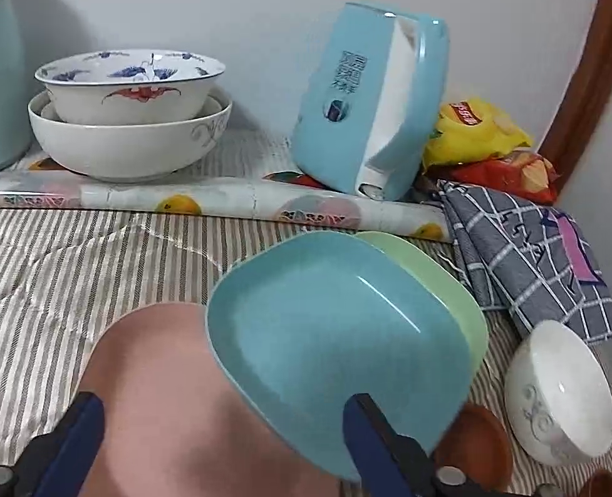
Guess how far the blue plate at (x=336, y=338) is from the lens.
8.8 in.
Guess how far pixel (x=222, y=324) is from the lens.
7.6 in.
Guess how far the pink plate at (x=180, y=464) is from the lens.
6.8 in.
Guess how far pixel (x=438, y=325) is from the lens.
9.1 in.
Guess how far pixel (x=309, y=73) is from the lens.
17.9 in.
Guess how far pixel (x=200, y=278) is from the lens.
10.9 in.
